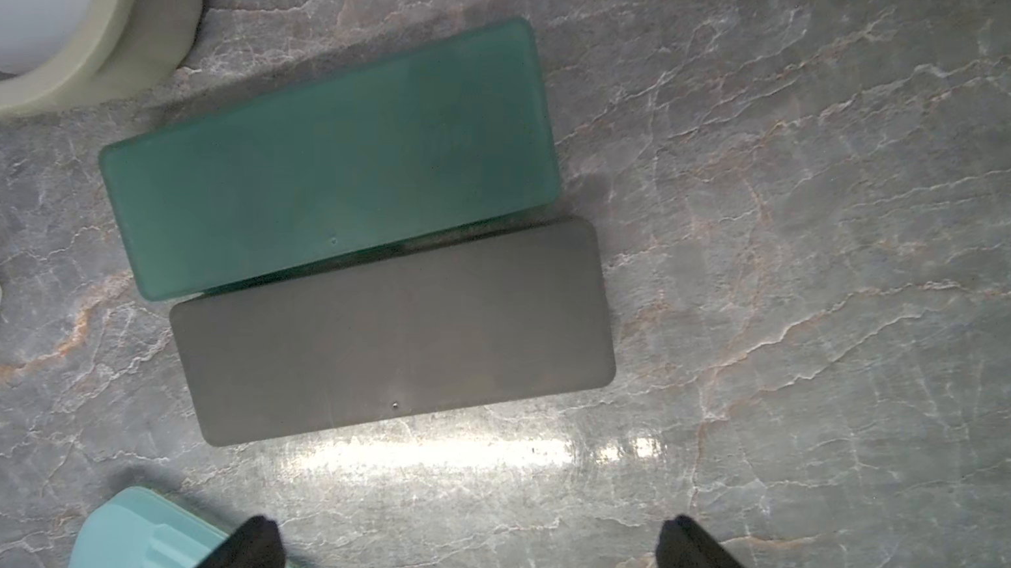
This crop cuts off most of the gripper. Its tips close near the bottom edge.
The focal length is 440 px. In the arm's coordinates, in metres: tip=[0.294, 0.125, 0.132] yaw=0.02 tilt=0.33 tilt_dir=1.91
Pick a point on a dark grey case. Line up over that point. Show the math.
Dark grey case: at (468, 324)
Where the gripper would land: (488, 392)
Error right in the picture: about -0.008 m
Error up in the picture: about 0.027 m
Picture right, in the arm's axes = (cos(yaw), sin(yaw)) = (cos(0.02), sin(0.02)) = (1.000, 0.020)
Picture up, in the arm's axes = (-sin(yaw), cos(yaw)) = (-0.020, 1.000)
Move = error right * picture right + error up * picture up = -0.008 * (1.000, 0.020) + 0.027 * (-0.020, 1.000) = (-0.009, 0.027) m
Target = tip + move = (0.294, 0.125) + (-0.009, 0.027) = (0.285, 0.152) m
Distance to move = sqrt((-0.009)^2 + 0.027^2) = 0.028 m
Lined up already (within 0.02 m)? 0.028 >= 0.02, so no
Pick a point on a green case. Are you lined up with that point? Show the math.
Green case: at (389, 153)
Where the gripper would land: (488, 392)
Error right in the picture: about -0.040 m
Error up in the picture: about 0.091 m
Picture right, in the arm's axes = (cos(yaw), sin(yaw)) = (cos(0.02), sin(0.02)) = (1.000, 0.020)
Picture up, in the arm's axes = (-sin(yaw), cos(yaw)) = (-0.020, 1.000)
Move = error right * picture right + error up * picture up = -0.040 * (1.000, 0.020) + 0.091 * (-0.020, 1.000) = (-0.042, 0.090) m
Target = tip + move = (0.294, 0.125) + (-0.042, 0.090) = (0.252, 0.215) m
Distance to move = sqrt((-0.042)^2 + 0.090^2) = 0.099 m
Lined up (within 0.02 m)? 0.099 >= 0.02, so no
